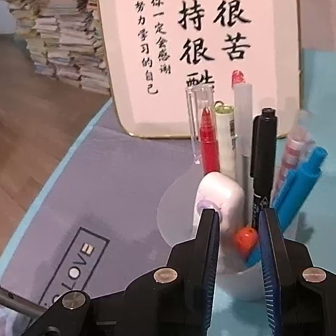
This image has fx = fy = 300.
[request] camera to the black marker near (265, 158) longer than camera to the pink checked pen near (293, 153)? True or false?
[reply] True.
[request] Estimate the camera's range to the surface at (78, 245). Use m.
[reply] Looks like 0.282 metres.
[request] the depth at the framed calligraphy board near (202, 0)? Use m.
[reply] Somewhere near 0.234 metres.
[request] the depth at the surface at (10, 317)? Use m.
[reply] Depth: 0.256 metres.
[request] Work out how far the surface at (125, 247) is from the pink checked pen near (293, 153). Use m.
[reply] My estimate is 0.187 metres.
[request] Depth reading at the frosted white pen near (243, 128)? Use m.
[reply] Depth: 0.154 metres.
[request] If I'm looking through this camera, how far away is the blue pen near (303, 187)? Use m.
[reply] Roughly 0.122 metres.
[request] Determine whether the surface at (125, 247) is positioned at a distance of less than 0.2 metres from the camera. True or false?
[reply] False.
